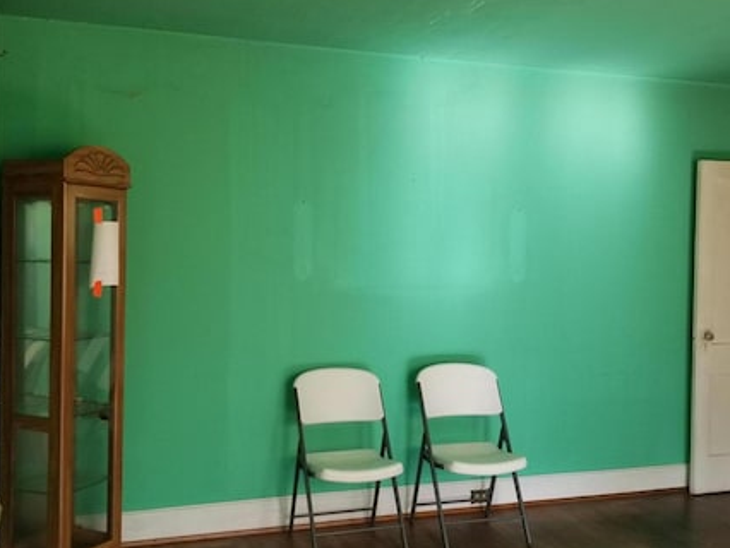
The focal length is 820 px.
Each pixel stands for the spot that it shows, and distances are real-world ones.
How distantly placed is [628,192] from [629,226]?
0.20m

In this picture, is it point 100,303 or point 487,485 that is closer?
point 100,303

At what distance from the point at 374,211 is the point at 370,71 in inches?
28.4

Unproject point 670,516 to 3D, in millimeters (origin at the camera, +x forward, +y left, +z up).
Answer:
(4489, -1679, -1331)

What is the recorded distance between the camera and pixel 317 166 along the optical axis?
4.17 m

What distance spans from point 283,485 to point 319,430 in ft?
1.07

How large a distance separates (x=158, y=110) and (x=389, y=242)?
132cm

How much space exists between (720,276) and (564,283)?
100cm

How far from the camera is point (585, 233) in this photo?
15.4 feet

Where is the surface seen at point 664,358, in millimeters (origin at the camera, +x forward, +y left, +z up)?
(4891, -1784, -506)

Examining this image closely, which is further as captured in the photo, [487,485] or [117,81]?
[487,485]

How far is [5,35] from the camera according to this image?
3.69 m

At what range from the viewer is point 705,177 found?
4.81 metres

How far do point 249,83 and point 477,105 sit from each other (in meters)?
1.24

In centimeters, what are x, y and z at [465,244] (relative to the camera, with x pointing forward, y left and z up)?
(446, -54, 16)

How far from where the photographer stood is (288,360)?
4.16 meters

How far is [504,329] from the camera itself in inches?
180

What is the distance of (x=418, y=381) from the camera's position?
14.0 ft

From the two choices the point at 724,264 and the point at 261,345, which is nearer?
the point at 261,345

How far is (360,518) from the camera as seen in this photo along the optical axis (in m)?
4.29

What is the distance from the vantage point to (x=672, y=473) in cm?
495
